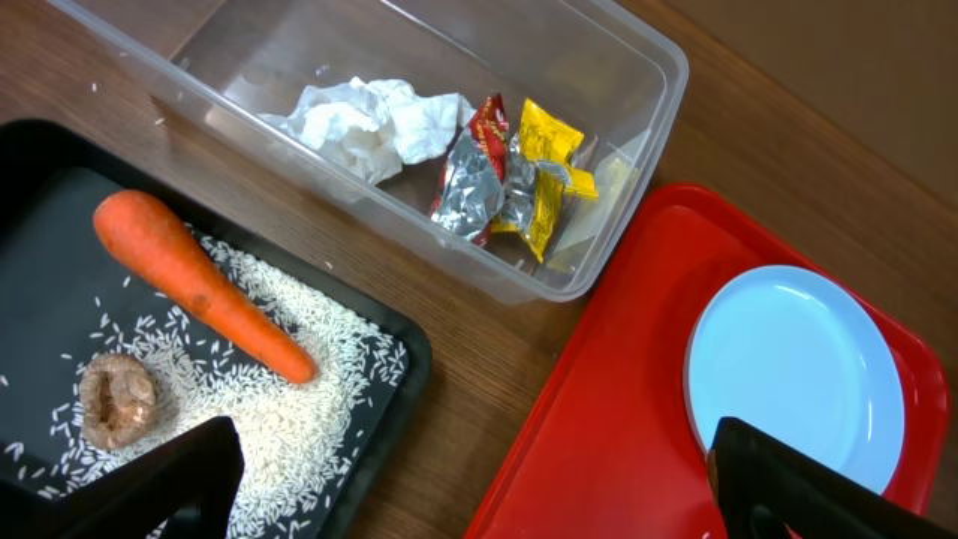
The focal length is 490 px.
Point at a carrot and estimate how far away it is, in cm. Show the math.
Pixel: (147, 240)
Endpoints: (107, 198), (288, 379)
Span in pixels = √((288 - 107)² + (379 - 198)²) = 256 px
Physical span ≈ 14.0 cm
Depth = focal length · physical span / span in pixels = 490 · 14.0 / 256 = 26.8 cm
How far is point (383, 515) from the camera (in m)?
0.294
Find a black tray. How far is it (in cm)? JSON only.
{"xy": [62, 172], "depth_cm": 29.4}
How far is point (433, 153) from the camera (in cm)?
30.3
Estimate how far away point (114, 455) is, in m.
0.268
